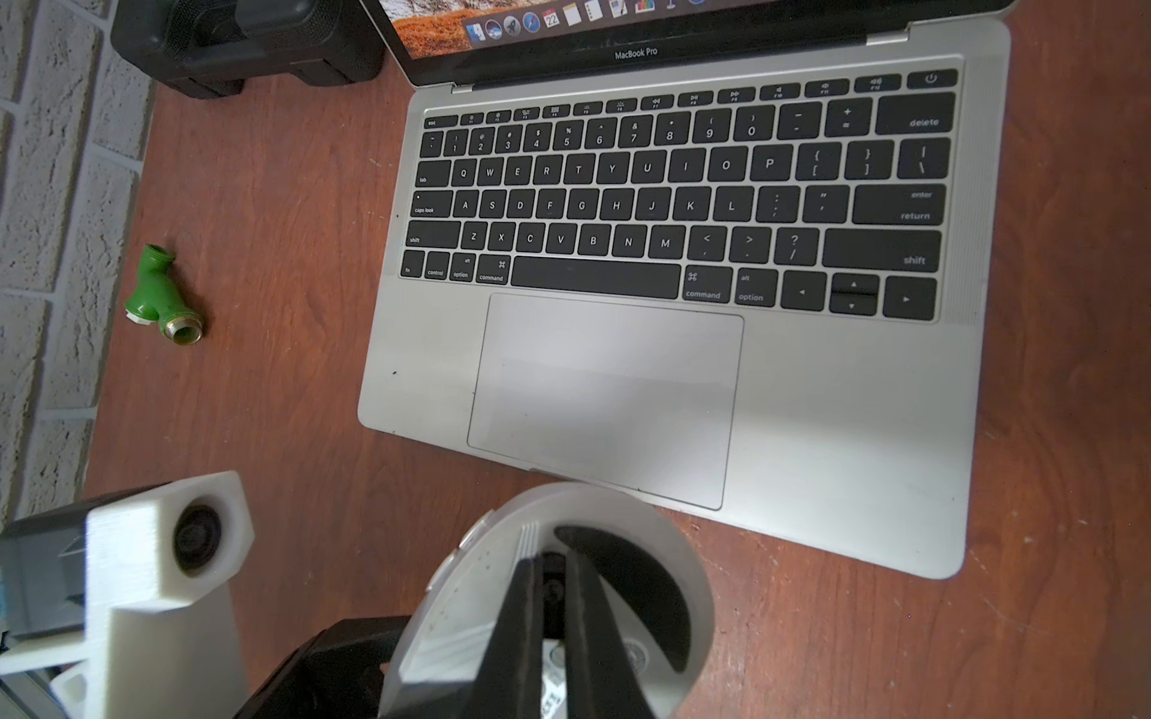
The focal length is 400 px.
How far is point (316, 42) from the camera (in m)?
0.25
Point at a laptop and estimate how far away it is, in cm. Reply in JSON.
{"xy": [681, 301], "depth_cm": 20.3}
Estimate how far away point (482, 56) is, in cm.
23.2
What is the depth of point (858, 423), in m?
0.17
